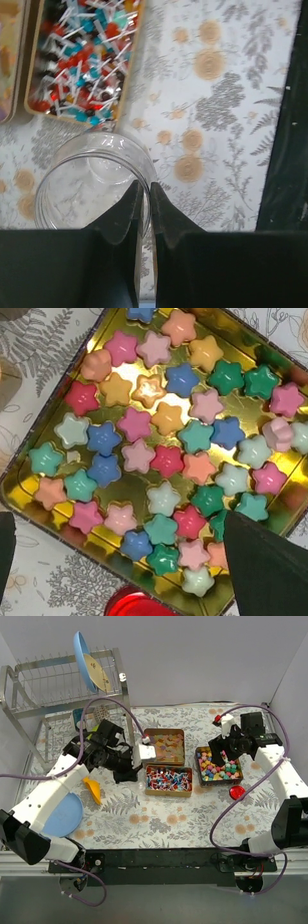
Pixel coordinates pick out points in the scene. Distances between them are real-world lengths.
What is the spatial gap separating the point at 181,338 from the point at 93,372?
63 millimetres

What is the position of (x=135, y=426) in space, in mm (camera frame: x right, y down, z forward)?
(-13, -24, 269)

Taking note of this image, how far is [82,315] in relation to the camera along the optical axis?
0.275 metres

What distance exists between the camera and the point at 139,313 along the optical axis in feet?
0.852

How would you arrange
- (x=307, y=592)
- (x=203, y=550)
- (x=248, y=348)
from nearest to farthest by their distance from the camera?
1. (x=307, y=592)
2. (x=248, y=348)
3. (x=203, y=550)

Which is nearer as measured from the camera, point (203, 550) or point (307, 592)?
point (307, 592)

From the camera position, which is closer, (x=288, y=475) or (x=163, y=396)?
(x=163, y=396)

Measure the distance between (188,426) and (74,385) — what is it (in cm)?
8.2

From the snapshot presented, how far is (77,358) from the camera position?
22.6 centimetres

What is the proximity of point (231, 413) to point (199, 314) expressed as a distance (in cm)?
7.1

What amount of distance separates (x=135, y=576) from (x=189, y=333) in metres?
0.167

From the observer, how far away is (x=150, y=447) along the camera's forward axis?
0.922 ft

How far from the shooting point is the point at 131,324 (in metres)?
0.272

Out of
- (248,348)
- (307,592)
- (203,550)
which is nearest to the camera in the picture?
(307,592)

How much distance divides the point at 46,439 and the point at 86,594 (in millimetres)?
125

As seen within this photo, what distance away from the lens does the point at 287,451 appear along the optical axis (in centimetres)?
28.8

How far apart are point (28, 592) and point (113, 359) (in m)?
0.188

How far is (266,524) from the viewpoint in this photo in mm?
284

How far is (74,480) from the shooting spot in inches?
10.80

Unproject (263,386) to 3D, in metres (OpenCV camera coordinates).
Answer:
(0.073, -0.050, 0.271)

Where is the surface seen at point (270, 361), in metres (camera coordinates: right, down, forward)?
(0.075, -0.065, 0.263)

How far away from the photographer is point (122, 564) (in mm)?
270
